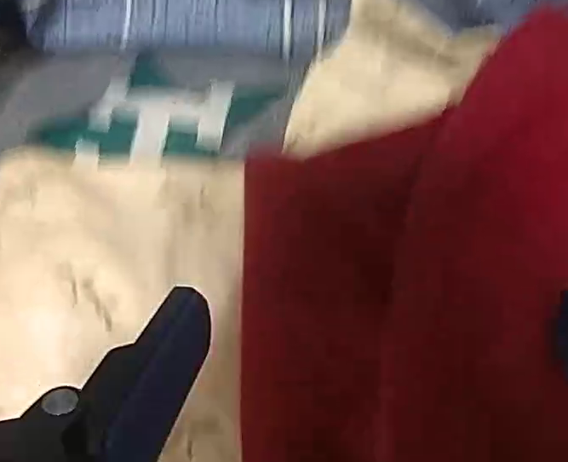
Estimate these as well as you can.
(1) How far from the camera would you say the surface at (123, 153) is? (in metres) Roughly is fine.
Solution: around 0.19 m
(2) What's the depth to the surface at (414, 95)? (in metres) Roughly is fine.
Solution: around 0.19 m
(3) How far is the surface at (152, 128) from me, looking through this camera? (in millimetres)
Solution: around 196 mm
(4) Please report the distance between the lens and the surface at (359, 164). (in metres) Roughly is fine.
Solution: around 0.15 m
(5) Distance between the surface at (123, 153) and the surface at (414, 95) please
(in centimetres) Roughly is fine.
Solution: around 11 cm
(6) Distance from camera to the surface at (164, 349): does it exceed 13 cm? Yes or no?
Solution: no
